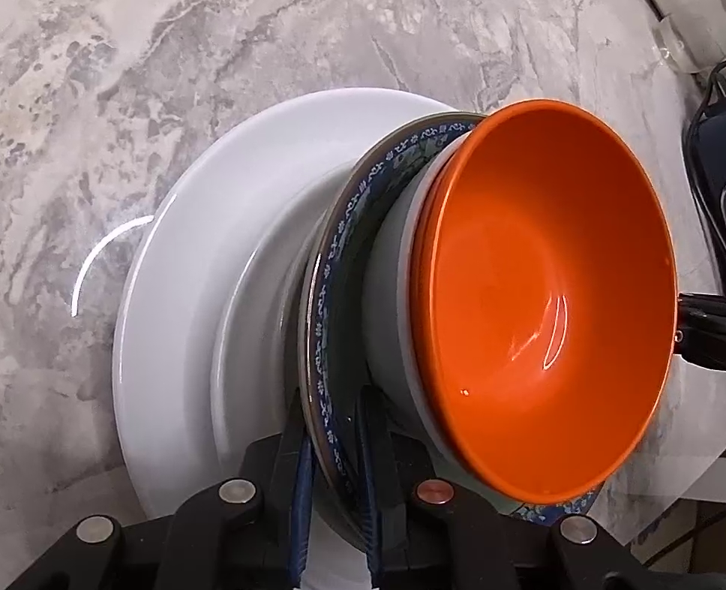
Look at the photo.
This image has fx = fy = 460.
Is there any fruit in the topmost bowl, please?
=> No, the topmost bowl is empty.
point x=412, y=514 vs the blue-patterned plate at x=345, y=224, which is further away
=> the blue-patterned plate at x=345, y=224
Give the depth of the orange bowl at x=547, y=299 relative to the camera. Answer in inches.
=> 6.3 in
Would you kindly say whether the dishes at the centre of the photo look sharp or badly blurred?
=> Fairly sharp
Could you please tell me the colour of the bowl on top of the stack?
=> Bright orange
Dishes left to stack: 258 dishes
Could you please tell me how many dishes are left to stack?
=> 258 dishes
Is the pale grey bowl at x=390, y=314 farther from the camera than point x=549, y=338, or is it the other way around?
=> point x=549, y=338
